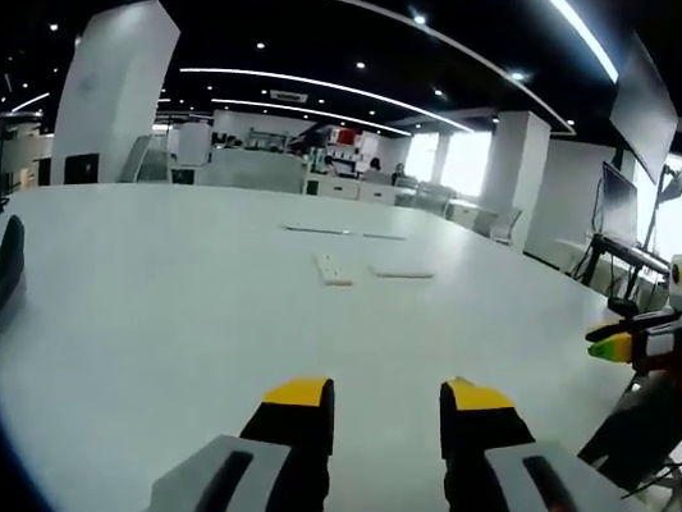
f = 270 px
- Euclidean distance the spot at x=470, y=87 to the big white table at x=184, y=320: 16 ft
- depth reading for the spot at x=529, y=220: 12 ft
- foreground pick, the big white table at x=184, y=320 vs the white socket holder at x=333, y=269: the big white table
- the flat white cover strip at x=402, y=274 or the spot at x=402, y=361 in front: the spot at x=402, y=361
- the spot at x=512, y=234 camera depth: 12 ft
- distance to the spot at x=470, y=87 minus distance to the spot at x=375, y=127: -7 ft
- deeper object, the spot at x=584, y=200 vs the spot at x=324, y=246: the spot at x=584, y=200
